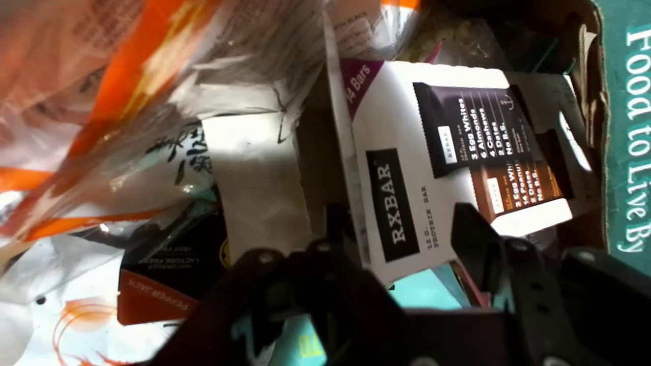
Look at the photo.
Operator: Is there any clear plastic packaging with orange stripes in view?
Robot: Yes, there is clear plastic packaging with orange stripes on the left.
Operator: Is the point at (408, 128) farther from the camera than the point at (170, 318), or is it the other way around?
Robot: The point at (170, 318)
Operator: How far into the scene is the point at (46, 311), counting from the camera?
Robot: 0.323 m
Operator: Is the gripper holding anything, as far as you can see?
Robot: The gripper doesn't clearly appear to be holding anything.
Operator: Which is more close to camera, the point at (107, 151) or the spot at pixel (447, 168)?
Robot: The point at (107, 151)
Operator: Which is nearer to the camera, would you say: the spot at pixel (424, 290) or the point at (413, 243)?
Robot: The point at (413, 243)
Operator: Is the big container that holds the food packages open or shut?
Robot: It is open, with the packages inside visible.
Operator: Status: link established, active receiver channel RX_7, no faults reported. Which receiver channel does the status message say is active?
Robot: RX_7
